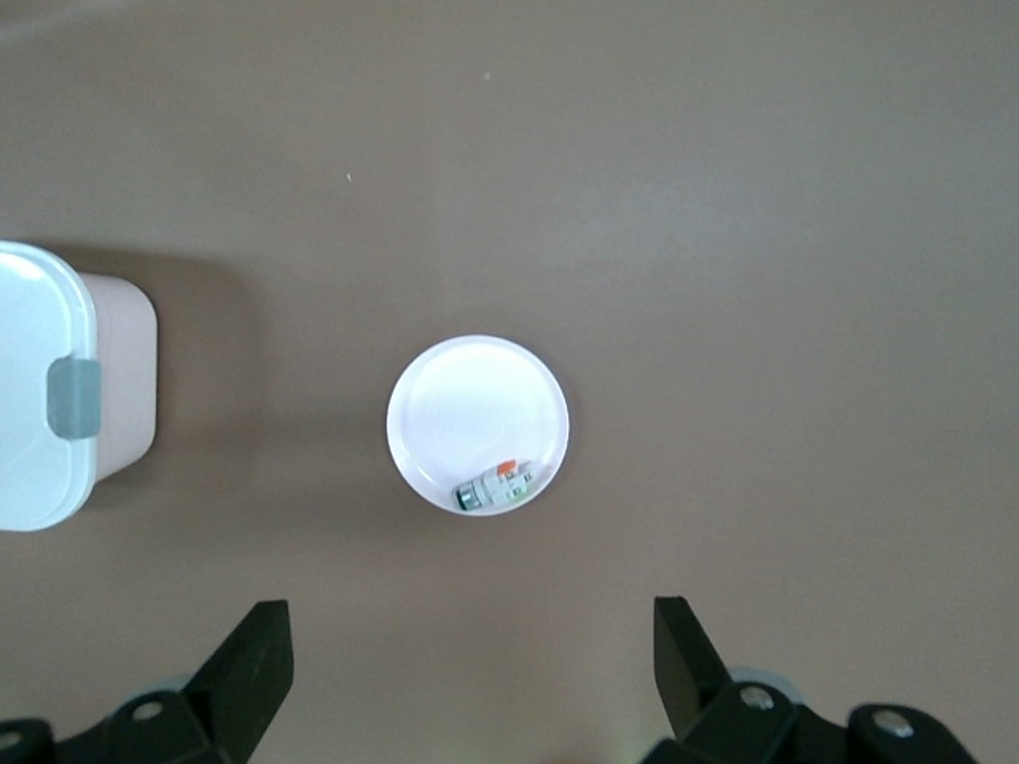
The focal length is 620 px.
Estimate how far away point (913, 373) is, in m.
0.618
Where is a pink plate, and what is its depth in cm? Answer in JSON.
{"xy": [478, 422], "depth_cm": 63.1}
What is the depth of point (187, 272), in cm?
63.1
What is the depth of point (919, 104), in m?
0.587
